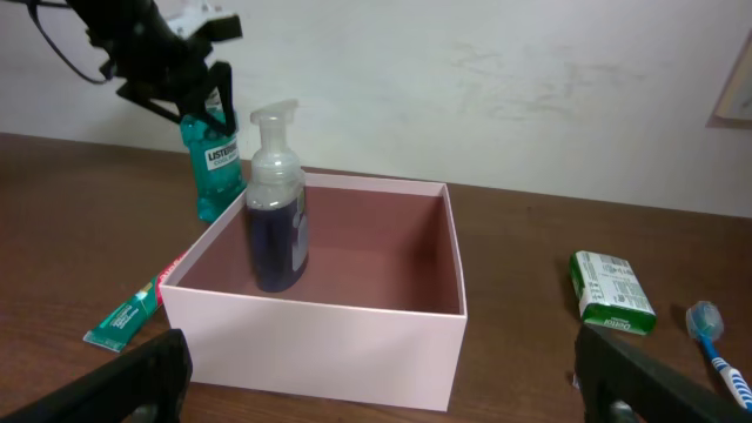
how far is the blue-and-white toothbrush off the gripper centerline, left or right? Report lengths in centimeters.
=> right by 29.3
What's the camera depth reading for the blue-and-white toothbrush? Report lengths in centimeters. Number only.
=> 33.6
